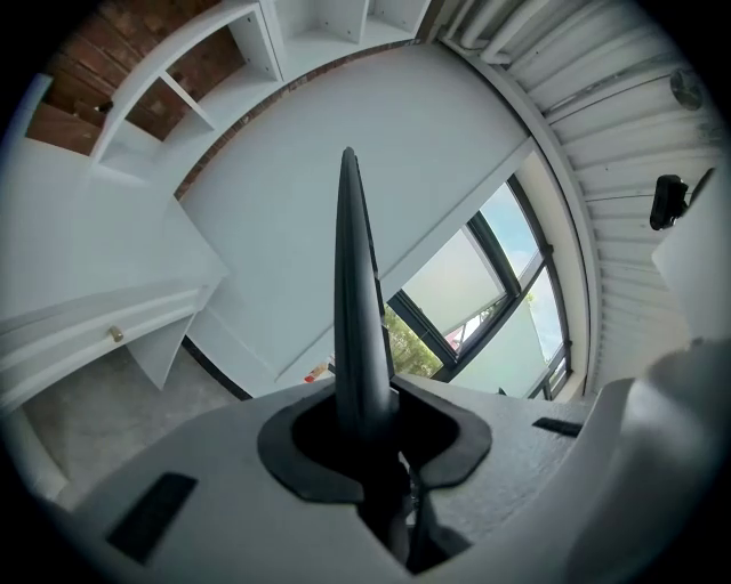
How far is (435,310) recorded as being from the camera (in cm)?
121.8

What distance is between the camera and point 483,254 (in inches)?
46.14

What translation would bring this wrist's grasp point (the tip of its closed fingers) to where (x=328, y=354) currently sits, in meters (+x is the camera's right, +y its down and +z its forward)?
(-0.197, 0.255, 0.692)

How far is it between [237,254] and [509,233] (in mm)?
1966

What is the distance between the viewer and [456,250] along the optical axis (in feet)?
3.78

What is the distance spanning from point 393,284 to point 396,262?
0.10 m

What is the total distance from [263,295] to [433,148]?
1.12 m

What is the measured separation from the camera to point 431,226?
782 millimetres

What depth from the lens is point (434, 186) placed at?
751mm

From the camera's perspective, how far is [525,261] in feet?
4.28

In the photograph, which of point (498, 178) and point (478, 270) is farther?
point (478, 270)

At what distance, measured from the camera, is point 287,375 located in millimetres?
795

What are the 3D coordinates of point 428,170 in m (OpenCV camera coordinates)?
(0.308, -0.605, 0.733)

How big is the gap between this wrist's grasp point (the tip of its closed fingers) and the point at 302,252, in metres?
0.71

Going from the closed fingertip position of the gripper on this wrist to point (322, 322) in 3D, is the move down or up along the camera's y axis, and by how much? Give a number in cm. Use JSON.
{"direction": "down", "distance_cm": 9.2}

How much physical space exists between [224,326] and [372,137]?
1.19 meters

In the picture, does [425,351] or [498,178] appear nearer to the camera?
[498,178]

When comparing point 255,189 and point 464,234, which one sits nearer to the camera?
point 255,189

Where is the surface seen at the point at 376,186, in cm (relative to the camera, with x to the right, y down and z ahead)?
(4.2, -47.9, 71.6)

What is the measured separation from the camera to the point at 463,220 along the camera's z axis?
2.587 ft

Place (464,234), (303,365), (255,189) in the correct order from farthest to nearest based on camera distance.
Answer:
(464,234), (303,365), (255,189)

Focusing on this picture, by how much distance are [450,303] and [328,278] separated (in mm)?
945

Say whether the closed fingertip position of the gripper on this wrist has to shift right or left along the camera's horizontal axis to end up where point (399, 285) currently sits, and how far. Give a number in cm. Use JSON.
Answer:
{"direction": "right", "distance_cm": 14.2}

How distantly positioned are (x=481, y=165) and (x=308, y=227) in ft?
3.36

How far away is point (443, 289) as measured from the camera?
119.5 cm

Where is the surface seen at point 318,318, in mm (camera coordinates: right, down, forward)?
(-228, 129, 779)

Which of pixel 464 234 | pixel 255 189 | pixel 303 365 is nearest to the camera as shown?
pixel 255 189
